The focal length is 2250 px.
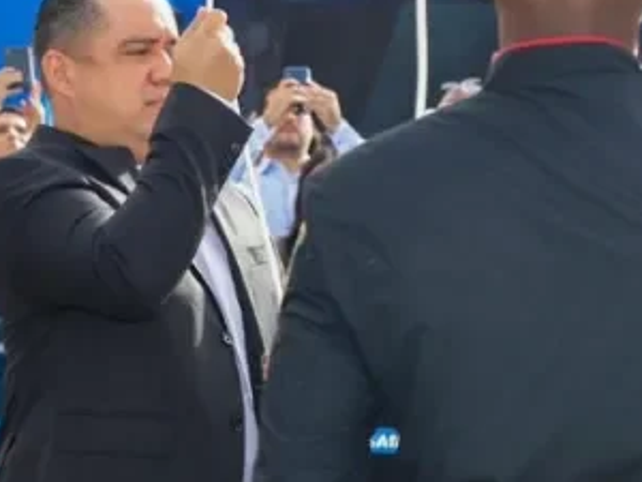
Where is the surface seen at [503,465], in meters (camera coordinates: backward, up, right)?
(-2.42, -0.24, 0.20)

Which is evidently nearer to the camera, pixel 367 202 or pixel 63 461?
pixel 367 202

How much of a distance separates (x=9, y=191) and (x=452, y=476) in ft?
4.51

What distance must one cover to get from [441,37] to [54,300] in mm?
9743

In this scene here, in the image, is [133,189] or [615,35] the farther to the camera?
[133,189]

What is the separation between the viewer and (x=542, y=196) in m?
2.44

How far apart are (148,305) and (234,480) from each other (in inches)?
13.0

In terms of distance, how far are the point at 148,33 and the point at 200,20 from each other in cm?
34

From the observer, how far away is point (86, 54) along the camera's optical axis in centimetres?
378

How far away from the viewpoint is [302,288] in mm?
2496

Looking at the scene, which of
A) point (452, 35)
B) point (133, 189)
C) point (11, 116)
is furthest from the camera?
point (452, 35)

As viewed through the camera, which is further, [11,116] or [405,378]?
[11,116]

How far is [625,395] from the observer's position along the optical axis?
7.90ft

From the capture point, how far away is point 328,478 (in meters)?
2.45

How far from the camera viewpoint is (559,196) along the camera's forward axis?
8.02 feet

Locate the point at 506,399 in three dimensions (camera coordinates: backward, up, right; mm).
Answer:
(-2417, -169, 198)

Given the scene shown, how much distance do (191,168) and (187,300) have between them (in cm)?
26

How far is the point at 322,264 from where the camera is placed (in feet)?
8.11

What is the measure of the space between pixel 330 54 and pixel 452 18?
1183mm

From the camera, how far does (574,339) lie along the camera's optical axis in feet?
7.92

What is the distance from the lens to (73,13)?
379 centimetres

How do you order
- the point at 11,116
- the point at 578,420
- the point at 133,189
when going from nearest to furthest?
the point at 578,420 < the point at 133,189 < the point at 11,116

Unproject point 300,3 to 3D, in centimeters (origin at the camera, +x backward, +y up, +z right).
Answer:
(-1407, 149, -13)
